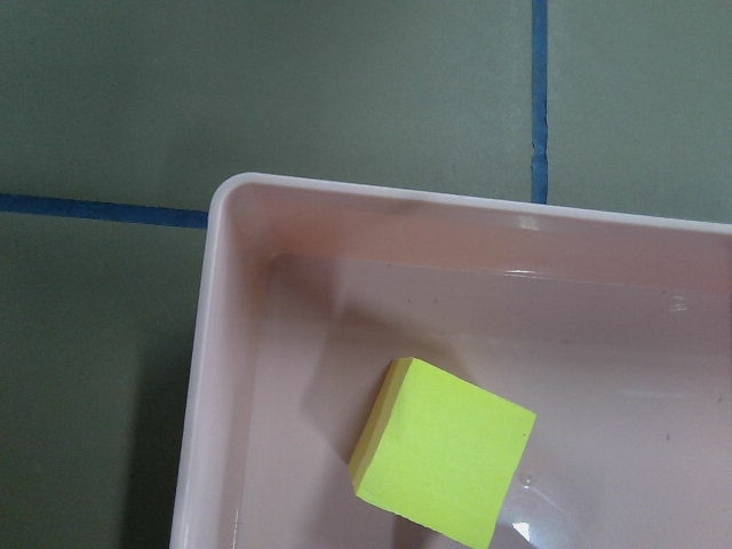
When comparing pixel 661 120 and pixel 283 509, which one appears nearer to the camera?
pixel 283 509

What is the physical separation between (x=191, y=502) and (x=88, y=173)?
196 millimetres

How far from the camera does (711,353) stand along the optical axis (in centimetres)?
31.2

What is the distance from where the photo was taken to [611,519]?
0.960 feet

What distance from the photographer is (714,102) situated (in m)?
0.34

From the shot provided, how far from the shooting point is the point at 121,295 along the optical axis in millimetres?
288

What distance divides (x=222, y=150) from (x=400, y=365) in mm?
159

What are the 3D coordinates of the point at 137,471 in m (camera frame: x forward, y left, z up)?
(0.276, 0.119, -0.101)

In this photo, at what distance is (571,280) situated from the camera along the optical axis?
1.017 ft

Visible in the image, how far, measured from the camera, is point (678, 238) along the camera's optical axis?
0.22m

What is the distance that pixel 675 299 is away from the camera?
1.033ft

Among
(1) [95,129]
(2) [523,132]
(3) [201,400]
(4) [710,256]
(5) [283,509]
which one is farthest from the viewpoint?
(2) [523,132]

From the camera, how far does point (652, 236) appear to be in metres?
0.22

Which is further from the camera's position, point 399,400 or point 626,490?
point 626,490

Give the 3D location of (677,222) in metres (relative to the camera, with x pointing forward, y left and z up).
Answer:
(0.211, -0.124, 0.022)

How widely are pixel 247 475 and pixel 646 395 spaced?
0.23 meters

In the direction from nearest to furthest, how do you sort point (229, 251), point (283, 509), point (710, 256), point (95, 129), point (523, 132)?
1. point (229, 251)
2. point (710, 256)
3. point (283, 509)
4. point (95, 129)
5. point (523, 132)

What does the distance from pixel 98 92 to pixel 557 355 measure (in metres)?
0.30

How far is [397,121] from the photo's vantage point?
0.32m

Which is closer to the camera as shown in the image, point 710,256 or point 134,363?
point 710,256

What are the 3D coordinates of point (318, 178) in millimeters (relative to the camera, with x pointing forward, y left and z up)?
(307, 28, 57)

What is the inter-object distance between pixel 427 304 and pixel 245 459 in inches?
5.03

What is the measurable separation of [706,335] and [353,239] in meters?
0.22
